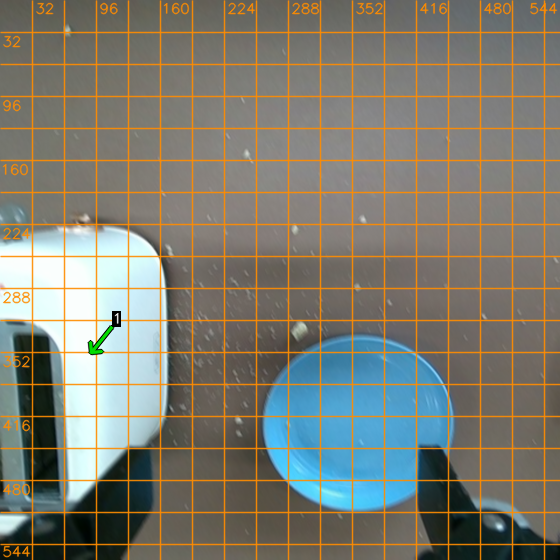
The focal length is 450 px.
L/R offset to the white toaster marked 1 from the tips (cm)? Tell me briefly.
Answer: From here, 14.8 cm to the left.
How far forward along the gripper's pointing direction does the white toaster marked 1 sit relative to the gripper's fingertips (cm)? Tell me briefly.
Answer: It's 15.3 cm.
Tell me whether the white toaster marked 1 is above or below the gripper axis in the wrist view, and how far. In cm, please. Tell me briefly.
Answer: Just 0.2 cm up.
